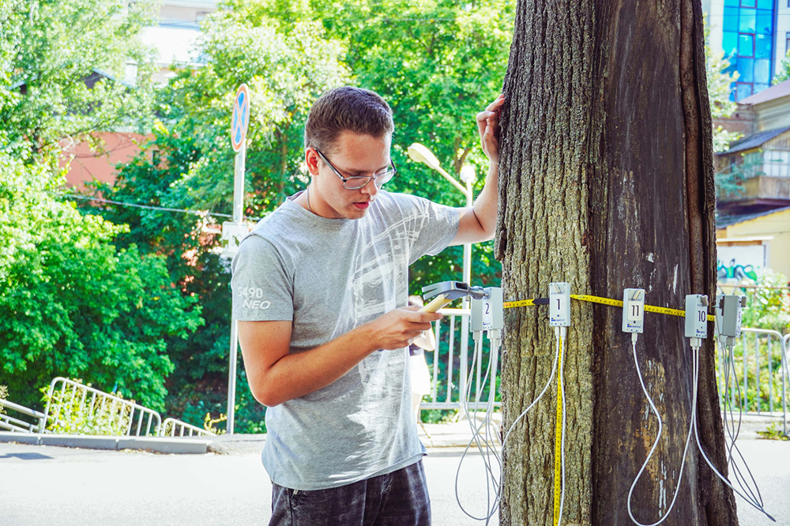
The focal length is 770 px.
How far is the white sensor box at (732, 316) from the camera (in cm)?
216.6
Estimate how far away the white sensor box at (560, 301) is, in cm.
207.0
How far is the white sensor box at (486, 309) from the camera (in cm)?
212.9
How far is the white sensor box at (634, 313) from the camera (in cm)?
203.5
